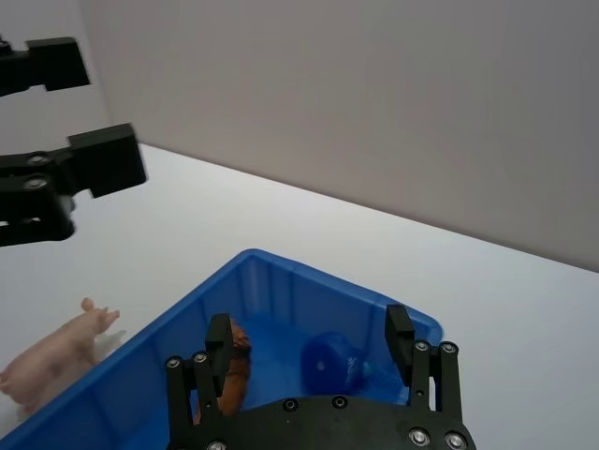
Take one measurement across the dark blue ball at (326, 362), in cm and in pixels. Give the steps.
Physical span: about 4.9 cm
Edge pixels: (300, 364), (363, 361)
Span in the image = sqrt((363 - 300)^2 + (364 - 361)^2) = 63 px
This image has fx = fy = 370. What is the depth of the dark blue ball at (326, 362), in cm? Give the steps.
Depth = focal length * physical span / span in the image = 370 * 4.9 / 63 = 28.8 cm
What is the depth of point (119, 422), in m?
0.247
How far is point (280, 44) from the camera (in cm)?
49.4
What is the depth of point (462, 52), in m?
0.391
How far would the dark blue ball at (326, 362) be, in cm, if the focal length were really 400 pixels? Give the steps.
Depth = focal length * physical span / span in the image = 400 * 4.9 / 63 = 31.1 cm
